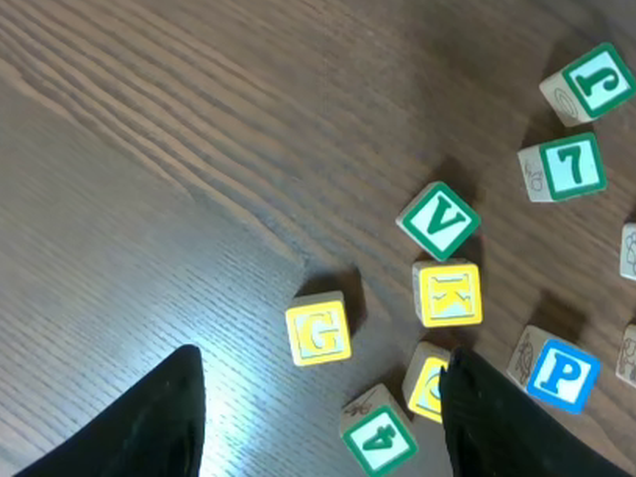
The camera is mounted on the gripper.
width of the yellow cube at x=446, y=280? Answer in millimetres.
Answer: About 33mm.
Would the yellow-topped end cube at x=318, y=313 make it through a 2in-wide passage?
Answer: Yes.
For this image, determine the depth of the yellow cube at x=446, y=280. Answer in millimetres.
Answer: Looks like 257mm.
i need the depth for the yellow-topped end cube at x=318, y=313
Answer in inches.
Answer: Around 10.3in.
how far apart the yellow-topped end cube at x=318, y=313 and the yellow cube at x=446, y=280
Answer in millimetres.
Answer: approx 67mm
